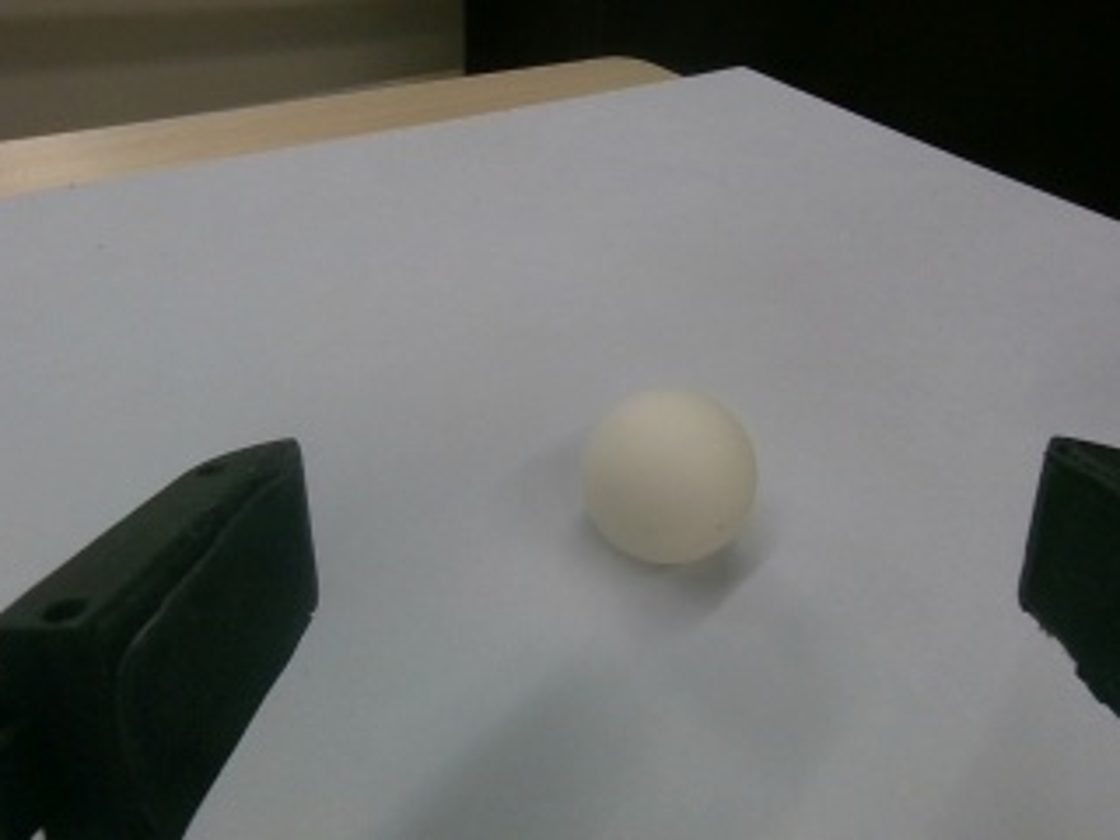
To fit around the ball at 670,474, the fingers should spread 3.8 cm.
